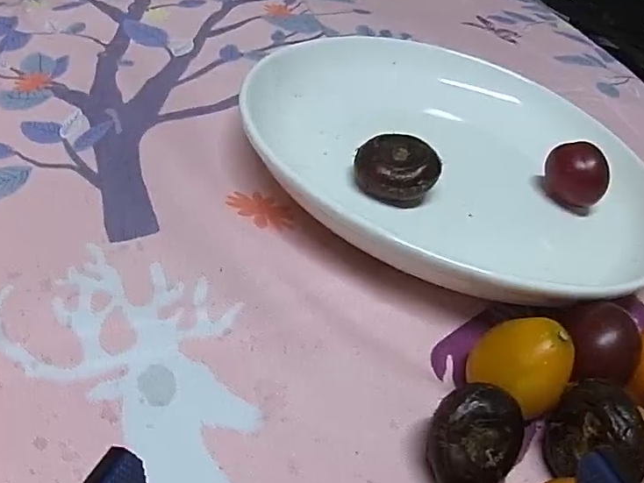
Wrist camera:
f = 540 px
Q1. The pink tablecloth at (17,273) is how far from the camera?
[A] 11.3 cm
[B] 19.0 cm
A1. [B]

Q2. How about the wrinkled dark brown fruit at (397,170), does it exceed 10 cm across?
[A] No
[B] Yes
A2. [A]

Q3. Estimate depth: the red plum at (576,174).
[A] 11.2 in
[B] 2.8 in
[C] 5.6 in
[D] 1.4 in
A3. [A]

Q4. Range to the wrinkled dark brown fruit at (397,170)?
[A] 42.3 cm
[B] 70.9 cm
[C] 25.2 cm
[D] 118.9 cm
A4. [C]

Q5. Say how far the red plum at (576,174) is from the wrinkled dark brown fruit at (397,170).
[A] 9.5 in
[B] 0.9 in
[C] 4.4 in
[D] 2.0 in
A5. [C]

